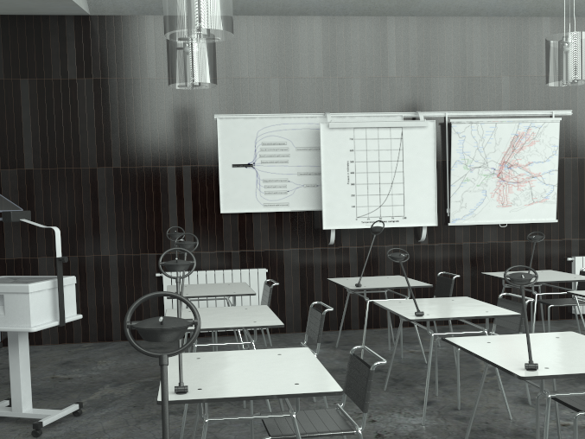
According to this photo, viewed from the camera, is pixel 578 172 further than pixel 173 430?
Yes

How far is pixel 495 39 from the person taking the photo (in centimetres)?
821

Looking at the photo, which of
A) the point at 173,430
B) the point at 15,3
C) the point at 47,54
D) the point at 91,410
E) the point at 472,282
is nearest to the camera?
the point at 173,430

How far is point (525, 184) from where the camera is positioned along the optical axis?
8.15 metres

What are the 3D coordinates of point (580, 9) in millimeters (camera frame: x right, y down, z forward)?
(3029, -2204, 8209)

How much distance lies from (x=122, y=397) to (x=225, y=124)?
324 cm

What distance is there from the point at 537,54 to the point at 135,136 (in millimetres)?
4322

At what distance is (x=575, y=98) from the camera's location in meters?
8.33

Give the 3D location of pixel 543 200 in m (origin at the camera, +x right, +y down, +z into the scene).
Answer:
(2.66, -0.20, 8.19)

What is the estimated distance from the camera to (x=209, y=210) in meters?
7.77

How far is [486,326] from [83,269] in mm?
4344

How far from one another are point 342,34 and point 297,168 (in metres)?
1.47

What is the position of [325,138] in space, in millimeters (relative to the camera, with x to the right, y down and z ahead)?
(328, -807, 7709)

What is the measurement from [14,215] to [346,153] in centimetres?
386

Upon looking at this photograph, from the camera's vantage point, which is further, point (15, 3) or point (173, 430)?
point (15, 3)

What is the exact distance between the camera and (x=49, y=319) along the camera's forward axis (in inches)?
184

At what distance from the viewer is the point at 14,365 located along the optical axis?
15.6ft

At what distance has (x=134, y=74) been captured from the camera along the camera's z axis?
25.1 feet

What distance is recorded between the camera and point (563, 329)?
7.78 metres

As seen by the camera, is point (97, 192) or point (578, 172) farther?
point (578, 172)

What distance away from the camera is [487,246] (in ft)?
26.9

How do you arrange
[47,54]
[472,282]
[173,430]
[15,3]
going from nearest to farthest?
[173,430] → [15,3] → [47,54] → [472,282]

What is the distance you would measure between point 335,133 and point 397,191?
865 mm
